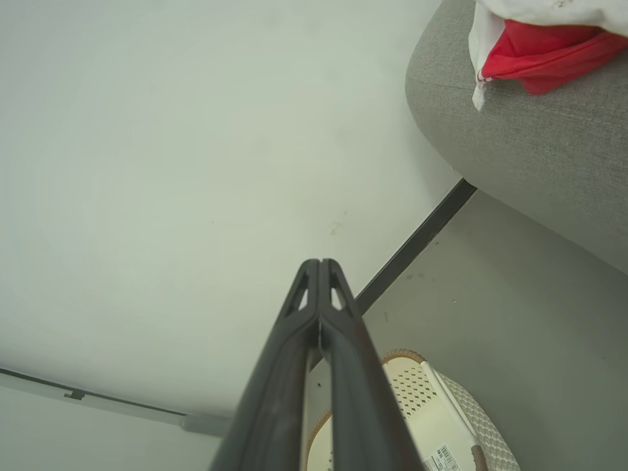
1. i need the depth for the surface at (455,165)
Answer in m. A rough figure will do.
0.54 metres
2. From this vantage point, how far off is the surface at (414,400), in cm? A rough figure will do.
54 centimetres
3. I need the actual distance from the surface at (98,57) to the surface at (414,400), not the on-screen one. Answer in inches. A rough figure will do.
29 inches
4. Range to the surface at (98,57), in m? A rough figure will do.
0.48 metres
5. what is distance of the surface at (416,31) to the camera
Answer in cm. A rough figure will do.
53 centimetres
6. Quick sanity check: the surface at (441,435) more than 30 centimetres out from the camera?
Yep
